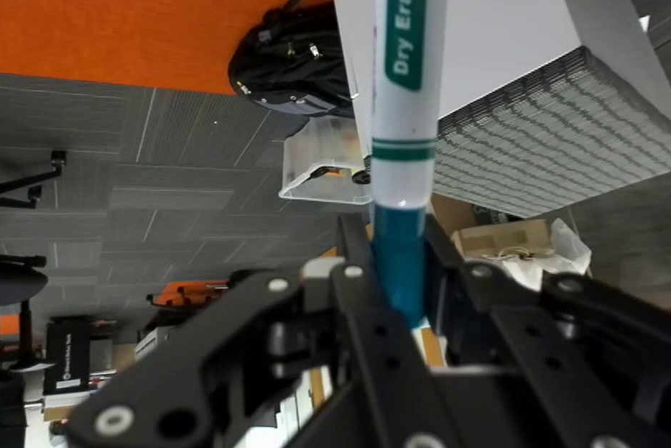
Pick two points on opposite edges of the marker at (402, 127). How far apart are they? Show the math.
Physical size ≈ 1.6 cm
Opposite edges: (372, 127), (437, 129)
Apparent size = √((437 − 372)² + (129 − 127)²) = 65 px
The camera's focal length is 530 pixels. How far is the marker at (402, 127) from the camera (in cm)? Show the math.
Depth = focal length × physical size / apparent size = 530 × 1.6 / 65 = 13.0 cm
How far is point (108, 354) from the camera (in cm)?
671.1
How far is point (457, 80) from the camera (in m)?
1.006
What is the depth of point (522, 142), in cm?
106.7
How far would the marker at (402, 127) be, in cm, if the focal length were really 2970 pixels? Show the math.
Depth = focal length × physical size / apparent size = 2970 × 1.6 / 65 = 73.1 cm
